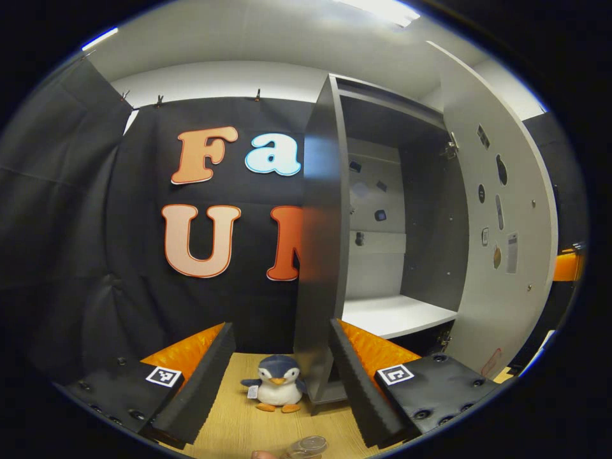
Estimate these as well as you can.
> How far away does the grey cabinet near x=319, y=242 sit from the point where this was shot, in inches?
about 17.1 in
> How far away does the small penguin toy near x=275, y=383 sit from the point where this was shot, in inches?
about 13.5 in
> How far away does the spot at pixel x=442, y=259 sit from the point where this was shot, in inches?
about 18.8 in
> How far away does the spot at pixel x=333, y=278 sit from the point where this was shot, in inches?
about 13.0 in
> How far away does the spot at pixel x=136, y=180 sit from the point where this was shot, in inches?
about 25.5 in
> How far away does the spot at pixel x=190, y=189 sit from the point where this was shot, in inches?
about 27.8 in
